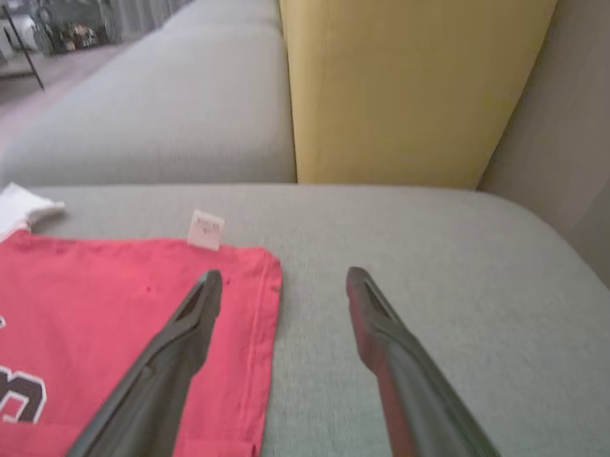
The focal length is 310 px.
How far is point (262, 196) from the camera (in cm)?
38.4
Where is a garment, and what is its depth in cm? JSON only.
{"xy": [20, 315], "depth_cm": 24.4}
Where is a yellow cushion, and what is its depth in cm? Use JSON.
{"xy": [410, 67], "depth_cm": 39.0}
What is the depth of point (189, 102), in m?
0.631
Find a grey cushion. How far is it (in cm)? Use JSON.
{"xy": [515, 316], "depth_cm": 25.2}
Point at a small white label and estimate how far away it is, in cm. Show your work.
Location: (206, 224)
Opposite edges: (190, 226), (222, 234)
Size in pixels = √((222 - 190)² + (234 - 226)²) = 33 px
Real size ≈ 2.6 cm
Depth = focal length × real size / size in pixels = 310 × 2.6 / 33 = 24.4 cm
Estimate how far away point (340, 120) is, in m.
0.446
